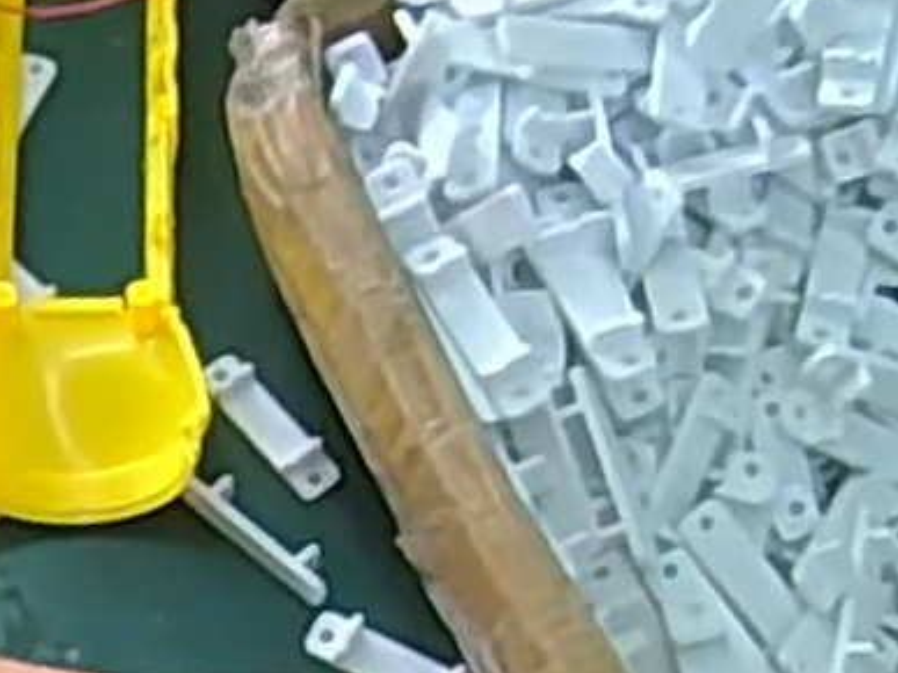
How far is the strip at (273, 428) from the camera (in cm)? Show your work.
Edge pixels: (211, 361), (330, 490)
True size ≈ 3.6 cm
Size in pixels = √((330 − 211)² + (490 − 361)²) = 176 px
Focal length ≈ 1830 px
Depth = focal length × true size ÷ size in pixels = 1830 × 3.6 ÷ 176 = 37.4 cm
